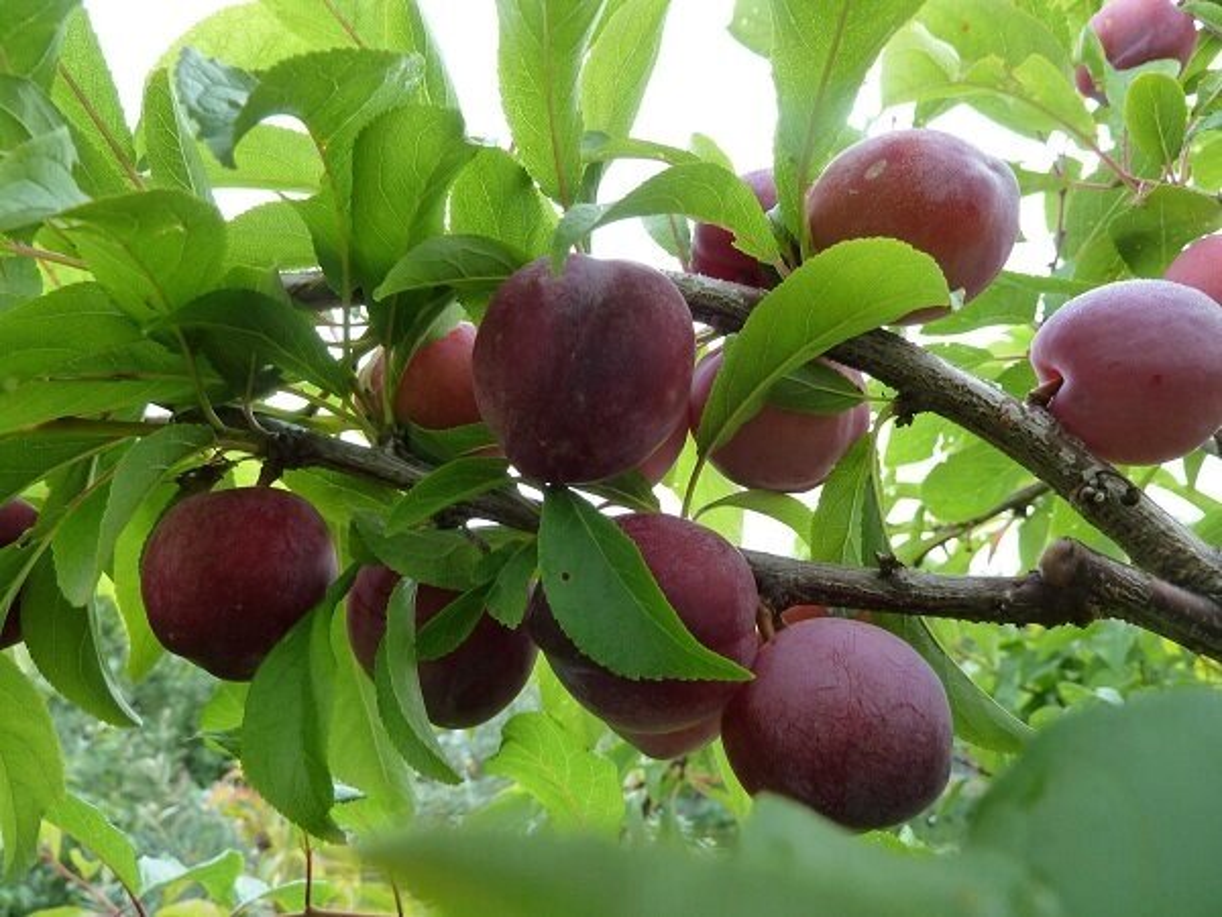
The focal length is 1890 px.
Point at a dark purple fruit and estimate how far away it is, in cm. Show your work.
Position in the image: (842, 724)
Edge pixels: (742, 689), (950, 763)
Span in pixels = √((950 − 742)² + (763 − 689)²) = 221 px
Actual span ≈ 4.2 cm
Distance from the camera = focal length × actual span ÷ span in pixels = 1890 × 4.2 ÷ 221 = 35.9 cm
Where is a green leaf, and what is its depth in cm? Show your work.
Position in the image: (296, 720)
Edge pixels: (288, 818), (341, 575)
Span in pixels = √((341 − 288)² + (818 − 575)²) = 249 px
Actual span ≈ 5.0 cm
Distance from the camera = focal length × actual span ÷ span in pixels = 1890 × 5.0 ÷ 249 = 38.0 cm
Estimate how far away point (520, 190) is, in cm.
37.6
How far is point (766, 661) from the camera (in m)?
0.37
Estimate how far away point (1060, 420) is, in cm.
38.4
